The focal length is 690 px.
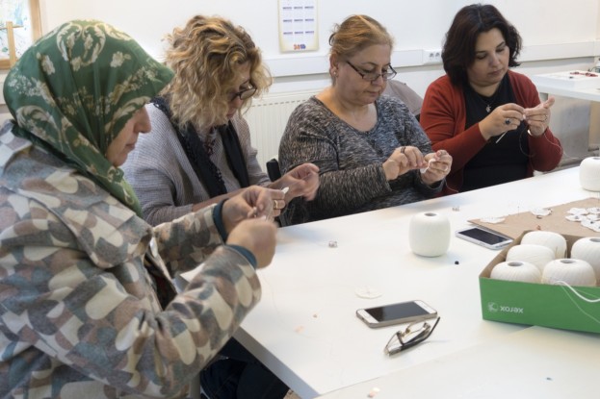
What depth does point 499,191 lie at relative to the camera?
2.12m

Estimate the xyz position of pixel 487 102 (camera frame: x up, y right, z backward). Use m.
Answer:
(0.37, 0.72, -2.63)

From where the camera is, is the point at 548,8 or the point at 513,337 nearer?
the point at 513,337

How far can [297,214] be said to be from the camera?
7.04 ft

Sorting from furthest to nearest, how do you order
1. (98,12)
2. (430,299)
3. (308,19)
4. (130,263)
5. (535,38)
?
(535,38)
(308,19)
(98,12)
(430,299)
(130,263)

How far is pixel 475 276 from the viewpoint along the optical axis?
1.48 m

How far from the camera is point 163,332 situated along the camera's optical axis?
1.00 m

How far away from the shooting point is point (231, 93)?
188 cm

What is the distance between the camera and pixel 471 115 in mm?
2598

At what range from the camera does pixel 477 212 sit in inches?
75.2

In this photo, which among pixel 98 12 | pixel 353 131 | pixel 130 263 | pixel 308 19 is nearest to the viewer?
pixel 130 263

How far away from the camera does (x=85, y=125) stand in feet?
3.47

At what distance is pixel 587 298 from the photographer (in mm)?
1175

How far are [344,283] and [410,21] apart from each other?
293cm

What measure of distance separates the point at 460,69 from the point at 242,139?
983 mm

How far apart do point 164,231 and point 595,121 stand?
4.50 meters

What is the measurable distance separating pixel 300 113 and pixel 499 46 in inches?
34.9

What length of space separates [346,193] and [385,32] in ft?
1.87

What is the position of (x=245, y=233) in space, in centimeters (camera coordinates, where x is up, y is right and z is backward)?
(-5, -9, -110)

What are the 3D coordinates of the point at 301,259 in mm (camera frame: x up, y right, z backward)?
(-141, 5, -1617)

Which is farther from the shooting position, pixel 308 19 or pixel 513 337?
pixel 308 19

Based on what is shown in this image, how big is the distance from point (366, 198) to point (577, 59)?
3.48m

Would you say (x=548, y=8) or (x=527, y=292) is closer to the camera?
(x=527, y=292)
